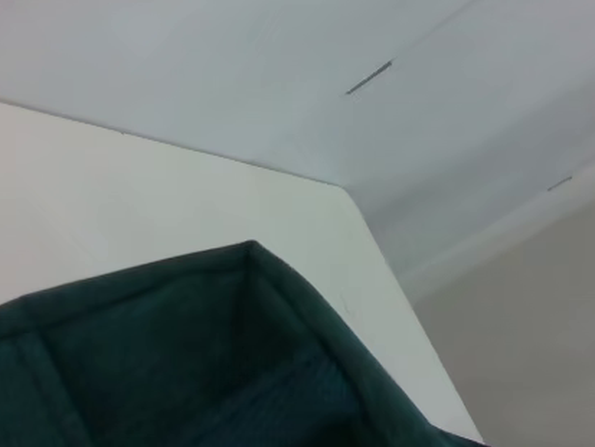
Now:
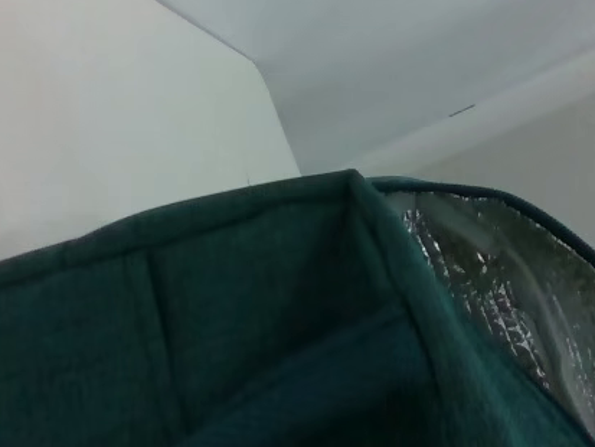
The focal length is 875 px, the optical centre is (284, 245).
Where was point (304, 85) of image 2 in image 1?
[396, 195]
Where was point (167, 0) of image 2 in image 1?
[256, 159]
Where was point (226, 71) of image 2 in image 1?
[317, 204]
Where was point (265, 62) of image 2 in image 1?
[354, 185]
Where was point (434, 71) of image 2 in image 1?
[521, 160]
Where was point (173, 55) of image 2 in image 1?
[266, 206]
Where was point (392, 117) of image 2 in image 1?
[490, 203]
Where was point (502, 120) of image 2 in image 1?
out of view
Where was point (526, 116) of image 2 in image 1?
out of view
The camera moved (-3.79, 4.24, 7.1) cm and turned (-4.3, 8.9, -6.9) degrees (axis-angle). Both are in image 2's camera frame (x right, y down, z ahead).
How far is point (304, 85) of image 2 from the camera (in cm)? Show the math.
Same point in image 1: (396, 195)
Lens distortion: small
Corrected for the turn = (396, 195) rotated by (4.3, -8.9, 6.9) degrees = (269, 135)
Parallax in y = 135 - 85 = 50 px
Pixels from centre = 135 - 245 = -110 px
Depth = (focal length · move down - pixels from centre · move ahead) / parallax = (875 · 4.24 - (-110) · 7.1) / 50 = (3710 - (-781)) / 50 = 4491 / 50 = 89.8 cm
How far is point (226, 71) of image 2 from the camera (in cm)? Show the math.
Same point in image 1: (317, 204)
Lens distortion: small
Corrected for the turn = (317, 204) rotated by (4.3, -8.9, 6.9) degrees = (189, 133)
Parallax in y = 133 - 71 = 62 px
Pixels from centre = 133 - 245 = -112 px
Depth = (focal length · move down - pixels from centre · move ahead) / parallax = (875 · 4.24 - (-112) · 7.1) / 62 = (3710 - (-795.2)) / 62 = 4505.2 / 62 = 72.7 cm
